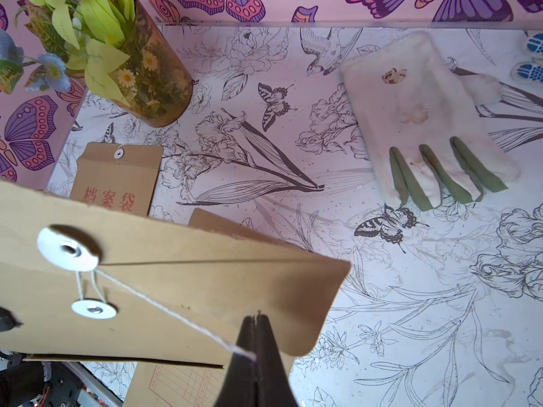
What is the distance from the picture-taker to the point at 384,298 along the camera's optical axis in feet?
1.06

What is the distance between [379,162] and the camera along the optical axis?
1.146 feet

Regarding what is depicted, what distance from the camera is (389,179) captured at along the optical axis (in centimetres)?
34.1

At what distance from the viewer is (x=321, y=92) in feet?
1.31

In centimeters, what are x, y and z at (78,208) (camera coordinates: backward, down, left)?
(-8.7, 0.2, 7.8)

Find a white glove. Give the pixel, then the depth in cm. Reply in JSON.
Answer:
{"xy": [428, 123], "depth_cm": 34.2}

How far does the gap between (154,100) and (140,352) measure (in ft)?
1.27

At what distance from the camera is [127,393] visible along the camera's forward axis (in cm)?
38.0

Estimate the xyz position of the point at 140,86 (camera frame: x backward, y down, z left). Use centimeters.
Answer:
(-37.6, -18.9, 22.7)

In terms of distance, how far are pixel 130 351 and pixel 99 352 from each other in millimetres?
29

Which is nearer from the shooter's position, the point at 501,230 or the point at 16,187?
the point at 16,187

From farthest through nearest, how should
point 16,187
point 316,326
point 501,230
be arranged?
point 501,230 > point 316,326 > point 16,187

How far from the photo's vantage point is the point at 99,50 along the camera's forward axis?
233mm

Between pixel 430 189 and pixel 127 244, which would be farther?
pixel 430 189

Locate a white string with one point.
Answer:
(181, 316)

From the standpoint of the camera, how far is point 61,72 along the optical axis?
310mm

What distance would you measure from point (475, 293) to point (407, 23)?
15.65 inches

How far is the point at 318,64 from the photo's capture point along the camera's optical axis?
1.351 ft

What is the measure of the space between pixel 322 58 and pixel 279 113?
0.12m
